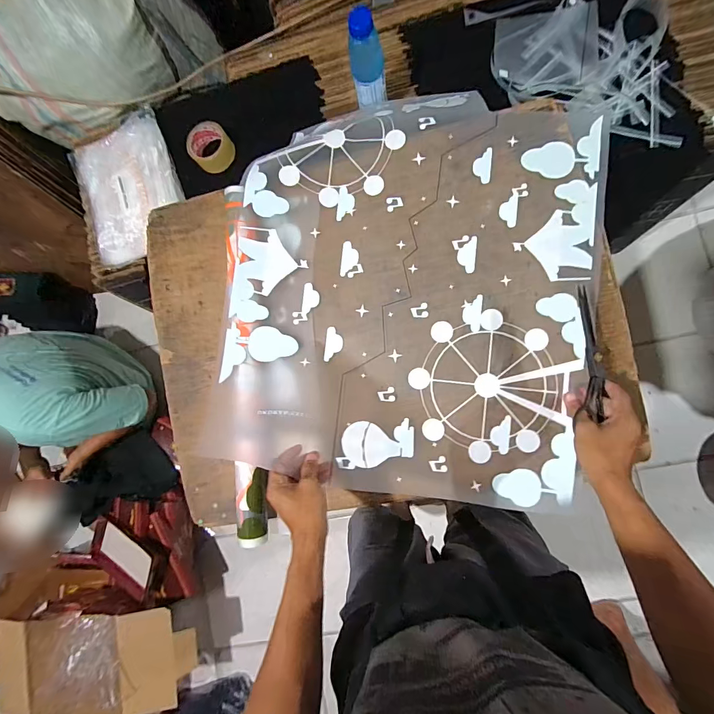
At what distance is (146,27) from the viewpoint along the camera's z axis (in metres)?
0.818

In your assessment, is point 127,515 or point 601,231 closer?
point 601,231

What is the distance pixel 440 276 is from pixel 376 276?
0.356 ft

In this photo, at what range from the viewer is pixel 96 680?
3.839 ft

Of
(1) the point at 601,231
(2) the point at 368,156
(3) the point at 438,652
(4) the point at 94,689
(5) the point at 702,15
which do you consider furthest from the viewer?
(4) the point at 94,689

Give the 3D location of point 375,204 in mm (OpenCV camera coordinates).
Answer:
(32, -266, 633)

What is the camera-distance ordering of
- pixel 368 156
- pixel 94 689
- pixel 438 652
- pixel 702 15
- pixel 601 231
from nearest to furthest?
1. pixel 438 652
2. pixel 601 231
3. pixel 368 156
4. pixel 702 15
5. pixel 94 689

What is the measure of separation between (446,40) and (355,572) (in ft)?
3.653

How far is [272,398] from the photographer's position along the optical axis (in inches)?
25.17

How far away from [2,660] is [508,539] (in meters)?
1.805

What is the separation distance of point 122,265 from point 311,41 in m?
0.707

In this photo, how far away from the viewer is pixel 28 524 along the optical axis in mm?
1862

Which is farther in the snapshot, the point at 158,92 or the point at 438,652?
the point at 158,92

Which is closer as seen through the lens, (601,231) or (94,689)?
(601,231)

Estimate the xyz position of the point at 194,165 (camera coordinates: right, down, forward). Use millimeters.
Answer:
(-391, -462, 873)

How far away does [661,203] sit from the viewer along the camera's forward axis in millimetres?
950

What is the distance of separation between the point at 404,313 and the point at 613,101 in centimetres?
62.0

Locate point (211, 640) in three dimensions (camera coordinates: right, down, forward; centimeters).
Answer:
(-55.2, 107.4, 137.3)

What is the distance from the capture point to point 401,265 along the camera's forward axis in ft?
2.031

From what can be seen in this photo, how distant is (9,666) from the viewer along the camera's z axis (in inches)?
49.29

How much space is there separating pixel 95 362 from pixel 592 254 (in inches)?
55.51

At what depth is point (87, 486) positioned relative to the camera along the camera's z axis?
1338 millimetres

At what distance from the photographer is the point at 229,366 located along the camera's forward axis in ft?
1.941
